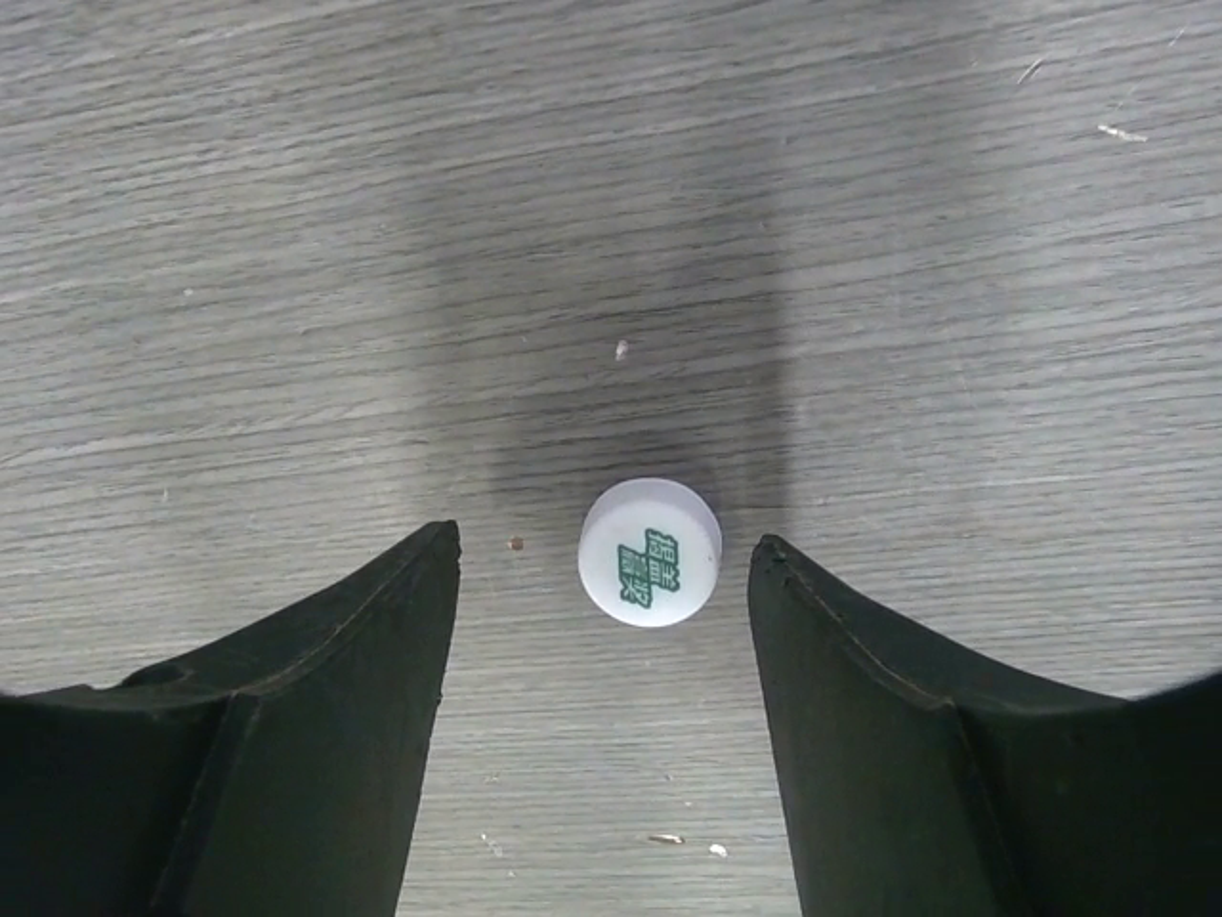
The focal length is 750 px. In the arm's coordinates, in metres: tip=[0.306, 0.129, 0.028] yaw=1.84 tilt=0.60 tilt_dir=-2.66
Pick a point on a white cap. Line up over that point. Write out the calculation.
White cap: at (652, 535)
Spot straight below the gripper: (602, 541)
Error right in the picture ≈ 0.010 m
Error up in the picture ≈ 0.001 m
Picture right, in the arm's axes = (cos(yaw), sin(yaw)) = (cos(1.84), sin(1.84)) = (-0.266, 0.964)
Picture up, in the arm's axes = (-sin(yaw), cos(yaw)) = (-0.964, -0.266)
Move = error right * picture right + error up * picture up = 0.010 * (-0.266, 0.964) + 0.001 * (-0.964, -0.266) = (-0.004, 0.009) m
Goal = tip + move = (0.306, 0.129) + (-0.004, 0.009) = (0.302, 0.138) m
Length of the move = sqrt((-0.004)^2 + 0.009^2) = 0.010 m
Lined up before the move (within 0.02 m)? 0.010 < 0.02, so yes
